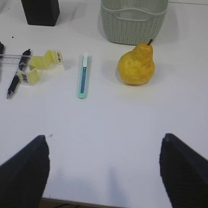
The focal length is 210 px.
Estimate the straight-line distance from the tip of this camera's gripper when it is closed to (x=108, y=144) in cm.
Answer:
24.3

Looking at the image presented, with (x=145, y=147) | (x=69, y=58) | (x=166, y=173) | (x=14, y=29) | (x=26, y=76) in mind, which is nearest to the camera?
(x=166, y=173)

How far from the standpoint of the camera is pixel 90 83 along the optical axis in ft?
1.459

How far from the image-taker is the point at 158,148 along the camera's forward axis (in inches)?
14.01

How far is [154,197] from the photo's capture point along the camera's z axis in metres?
0.311

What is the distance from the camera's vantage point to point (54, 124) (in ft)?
1.256

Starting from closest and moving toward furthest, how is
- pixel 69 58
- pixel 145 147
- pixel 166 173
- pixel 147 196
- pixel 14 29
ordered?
pixel 166 173, pixel 147 196, pixel 145 147, pixel 69 58, pixel 14 29

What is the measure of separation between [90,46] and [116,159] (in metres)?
0.294

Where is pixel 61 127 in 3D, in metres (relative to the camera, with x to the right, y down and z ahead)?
(-0.076, 0.042, 0.379)

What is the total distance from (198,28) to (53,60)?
39.2 cm

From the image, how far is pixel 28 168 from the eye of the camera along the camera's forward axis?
9.0cm

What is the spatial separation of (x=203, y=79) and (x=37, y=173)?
43.7 cm

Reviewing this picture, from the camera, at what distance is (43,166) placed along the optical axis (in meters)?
0.109

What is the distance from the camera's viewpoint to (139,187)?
31.9 cm

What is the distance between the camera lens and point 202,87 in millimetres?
441

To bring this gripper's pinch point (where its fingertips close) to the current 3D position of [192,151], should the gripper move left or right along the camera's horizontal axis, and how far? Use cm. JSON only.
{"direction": "right", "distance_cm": 4.0}

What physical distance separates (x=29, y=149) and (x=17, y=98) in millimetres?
350

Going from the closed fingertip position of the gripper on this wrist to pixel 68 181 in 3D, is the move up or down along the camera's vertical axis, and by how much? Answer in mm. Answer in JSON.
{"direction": "down", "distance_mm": 94}

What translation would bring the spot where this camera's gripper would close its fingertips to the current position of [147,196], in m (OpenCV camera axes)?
(0.062, 0.111, 0.191)

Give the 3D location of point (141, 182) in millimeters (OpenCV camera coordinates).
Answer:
(56, 117, 324)

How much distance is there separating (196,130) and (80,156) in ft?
0.674

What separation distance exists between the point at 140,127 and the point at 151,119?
2.8 cm

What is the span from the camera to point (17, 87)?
436 mm

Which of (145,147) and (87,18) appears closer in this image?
(145,147)

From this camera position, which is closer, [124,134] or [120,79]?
[124,134]

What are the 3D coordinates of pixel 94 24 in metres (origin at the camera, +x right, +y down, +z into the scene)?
(-0.027, -0.219, 0.576)

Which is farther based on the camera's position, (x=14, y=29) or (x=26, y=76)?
(x=14, y=29)
